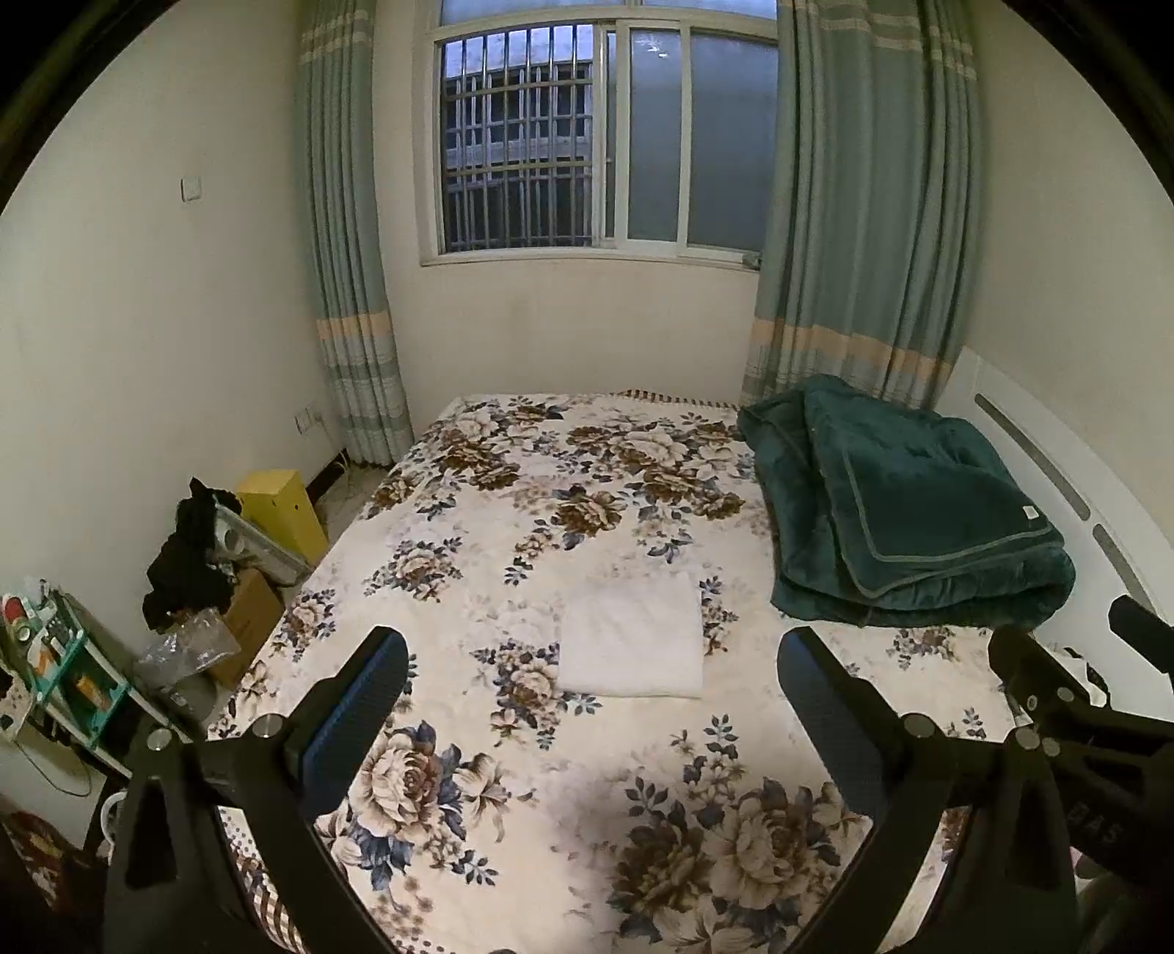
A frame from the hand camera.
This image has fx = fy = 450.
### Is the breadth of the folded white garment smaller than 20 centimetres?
no

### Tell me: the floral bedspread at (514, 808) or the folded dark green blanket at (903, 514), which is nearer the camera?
the floral bedspread

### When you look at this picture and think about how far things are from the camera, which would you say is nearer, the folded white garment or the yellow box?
the folded white garment

